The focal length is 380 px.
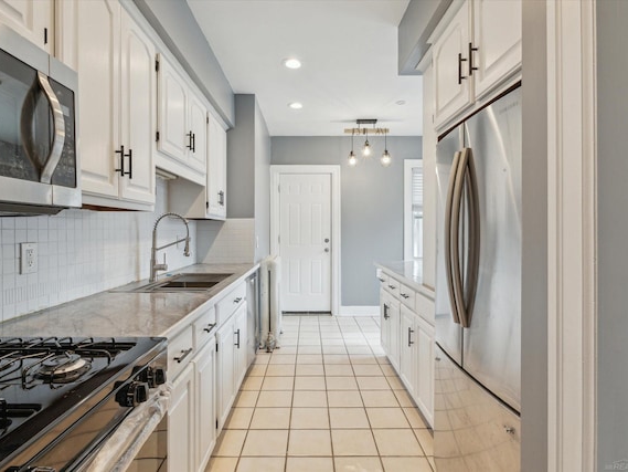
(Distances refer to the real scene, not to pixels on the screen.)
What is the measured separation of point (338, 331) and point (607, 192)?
13.6 feet

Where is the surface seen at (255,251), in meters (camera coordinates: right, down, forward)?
(-0.60, 0.16, 3.91)

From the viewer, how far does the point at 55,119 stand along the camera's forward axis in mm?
1041

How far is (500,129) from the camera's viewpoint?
4.08ft

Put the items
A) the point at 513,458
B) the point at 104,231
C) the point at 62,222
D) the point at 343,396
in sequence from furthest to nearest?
the point at 343,396, the point at 104,231, the point at 62,222, the point at 513,458

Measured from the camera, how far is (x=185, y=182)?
120 inches

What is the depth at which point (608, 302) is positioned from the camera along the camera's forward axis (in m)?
0.80

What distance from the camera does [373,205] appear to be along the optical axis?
5.59 m

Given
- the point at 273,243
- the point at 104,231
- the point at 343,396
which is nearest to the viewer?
the point at 104,231

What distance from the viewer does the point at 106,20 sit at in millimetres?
1523

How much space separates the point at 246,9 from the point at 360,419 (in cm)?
275

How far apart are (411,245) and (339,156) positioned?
5.48ft

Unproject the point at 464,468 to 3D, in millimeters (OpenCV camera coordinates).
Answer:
(590, 912, 1510)

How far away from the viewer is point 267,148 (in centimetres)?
514

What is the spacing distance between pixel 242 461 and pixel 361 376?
143cm

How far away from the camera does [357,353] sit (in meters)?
3.86

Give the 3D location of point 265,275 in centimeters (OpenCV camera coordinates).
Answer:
(-49, 40, 389)

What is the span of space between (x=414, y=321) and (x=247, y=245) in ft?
6.35

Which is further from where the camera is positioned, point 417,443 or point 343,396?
point 343,396

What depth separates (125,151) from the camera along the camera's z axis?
1676 millimetres

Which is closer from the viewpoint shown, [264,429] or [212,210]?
[264,429]

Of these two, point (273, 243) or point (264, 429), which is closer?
point (264, 429)

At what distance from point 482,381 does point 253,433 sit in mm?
1519
